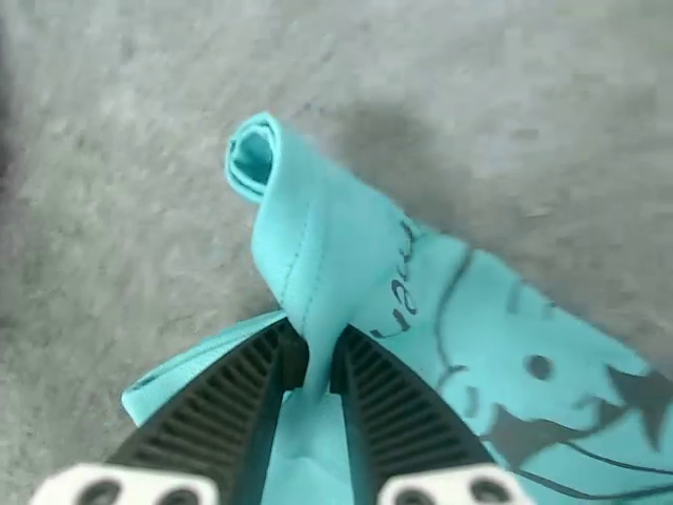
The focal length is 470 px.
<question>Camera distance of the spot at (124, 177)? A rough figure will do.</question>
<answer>18 cm</answer>
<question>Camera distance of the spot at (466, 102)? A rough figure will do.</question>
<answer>17 cm</answer>
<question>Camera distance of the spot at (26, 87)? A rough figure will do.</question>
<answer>18 cm</answer>
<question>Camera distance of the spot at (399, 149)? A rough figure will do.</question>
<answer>18 cm</answer>
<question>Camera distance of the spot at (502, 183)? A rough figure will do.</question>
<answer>18 cm</answer>
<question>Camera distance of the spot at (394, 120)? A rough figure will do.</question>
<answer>18 cm</answer>
